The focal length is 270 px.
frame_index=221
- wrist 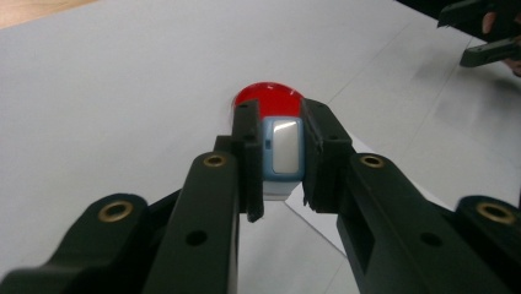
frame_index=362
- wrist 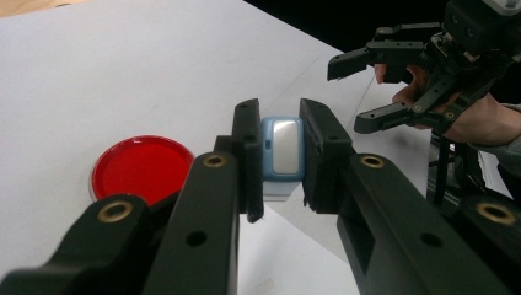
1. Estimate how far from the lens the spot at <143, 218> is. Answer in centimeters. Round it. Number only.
6
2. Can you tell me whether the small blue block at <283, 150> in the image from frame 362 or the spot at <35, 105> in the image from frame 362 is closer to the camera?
small blue block at <283, 150> in the image from frame 362
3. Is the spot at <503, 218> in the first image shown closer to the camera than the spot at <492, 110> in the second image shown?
Yes
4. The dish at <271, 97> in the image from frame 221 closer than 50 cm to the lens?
Yes
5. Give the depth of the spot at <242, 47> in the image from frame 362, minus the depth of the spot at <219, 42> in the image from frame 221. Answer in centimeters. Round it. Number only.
7
